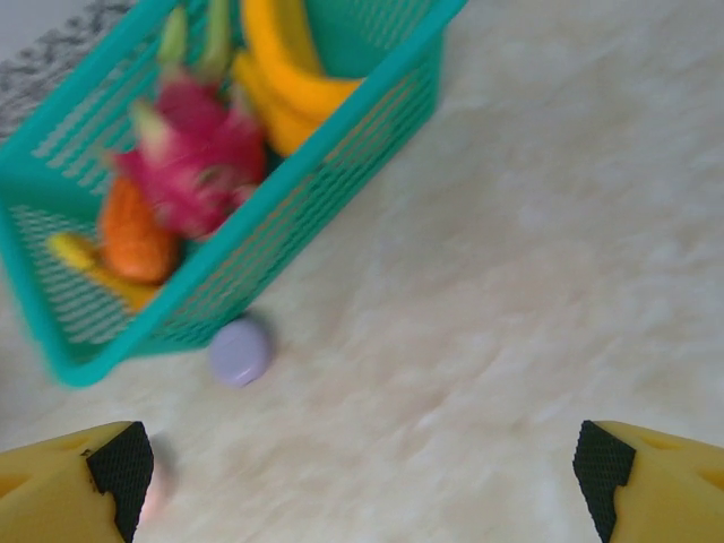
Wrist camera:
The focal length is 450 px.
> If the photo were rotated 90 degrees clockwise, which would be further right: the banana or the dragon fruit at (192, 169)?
the banana
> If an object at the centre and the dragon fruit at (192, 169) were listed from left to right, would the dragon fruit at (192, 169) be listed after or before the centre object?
before
